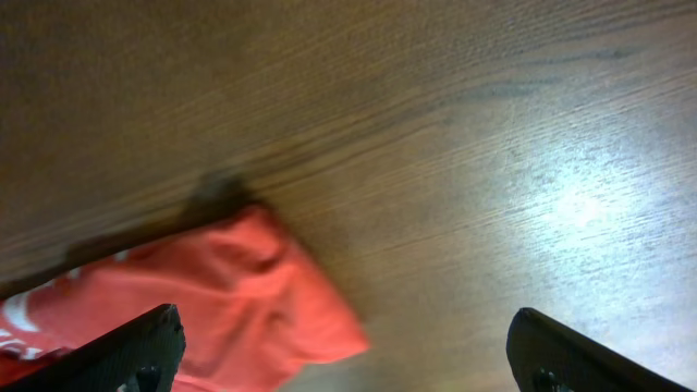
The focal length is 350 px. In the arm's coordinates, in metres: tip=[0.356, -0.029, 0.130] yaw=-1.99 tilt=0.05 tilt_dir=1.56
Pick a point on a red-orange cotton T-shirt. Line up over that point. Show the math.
Red-orange cotton T-shirt: pixel (269, 321)
Where the gripper would land: (357, 152)
Offset right in the image ≈ -0.069 m
Offset up in the image ≈ -0.145 m
Image right, in the arm's axes = (cos(yaw), sin(yaw)) = (cos(-1.99), sin(-1.99)) = (-0.407, -0.913)
Image up, in the arm's axes = (-sin(yaw), cos(yaw)) = (0.913, -0.407)
Move = offset right × image right + offset up × image up = -0.069 × (-0.407, -0.913) + (-0.145) × (0.913, -0.407) = (-0.104, 0.122) m
Target = tip + move = (0.356, -0.029) + (-0.104, 0.122) = (0.252, 0.093) m
Distance to move = √((-0.104)² + 0.122²) = 0.160 m
Already lined up (within 0.02 m)? 0.160 ≥ 0.02, so no
